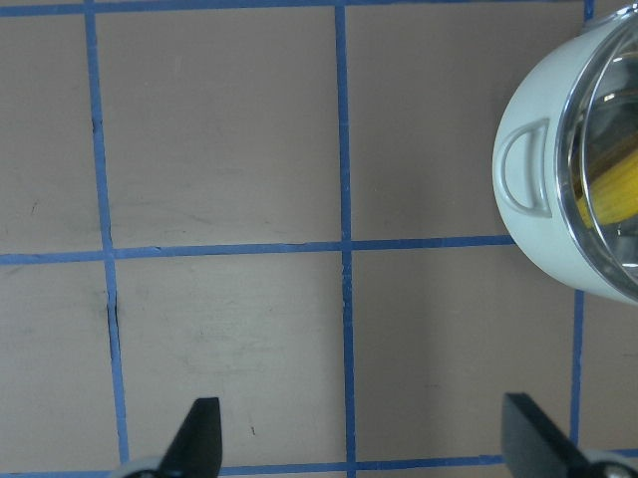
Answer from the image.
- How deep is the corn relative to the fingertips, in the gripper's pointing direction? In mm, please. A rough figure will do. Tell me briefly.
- Something like 232 millimetres.
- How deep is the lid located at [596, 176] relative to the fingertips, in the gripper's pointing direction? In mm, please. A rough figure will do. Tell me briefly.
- Something like 252 millimetres.
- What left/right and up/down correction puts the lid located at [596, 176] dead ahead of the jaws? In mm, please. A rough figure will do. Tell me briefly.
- Approximately 228 millimetres to the right and 87 millimetres up.
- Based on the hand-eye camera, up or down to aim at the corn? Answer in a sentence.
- Shift up.
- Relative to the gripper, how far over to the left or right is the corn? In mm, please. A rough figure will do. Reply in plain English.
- 232 millimetres to the right to line up with the corn.
